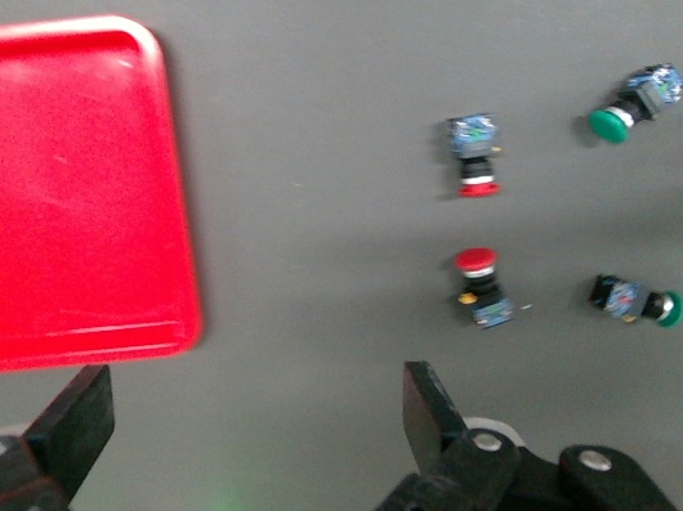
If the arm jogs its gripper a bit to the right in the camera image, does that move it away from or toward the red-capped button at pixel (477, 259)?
toward

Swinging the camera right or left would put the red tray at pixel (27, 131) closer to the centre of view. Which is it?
left

